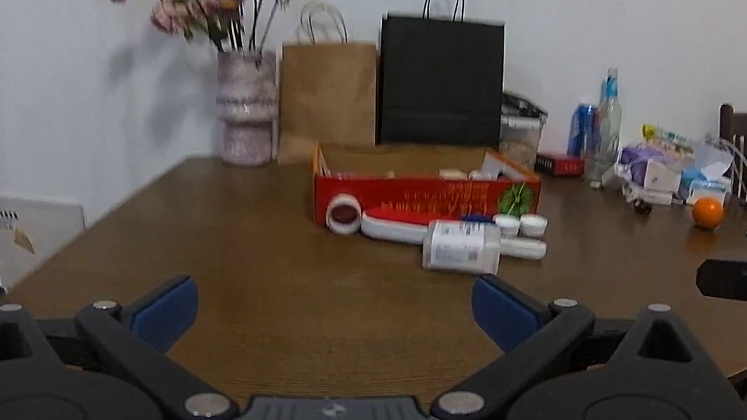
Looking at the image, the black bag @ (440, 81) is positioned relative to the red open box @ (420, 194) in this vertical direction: up.
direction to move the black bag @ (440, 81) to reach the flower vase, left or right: left
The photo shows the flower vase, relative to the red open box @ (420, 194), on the left.
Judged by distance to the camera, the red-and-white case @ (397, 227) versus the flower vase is closer.
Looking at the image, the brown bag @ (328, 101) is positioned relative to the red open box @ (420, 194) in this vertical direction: up.
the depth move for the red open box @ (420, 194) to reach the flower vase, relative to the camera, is farther
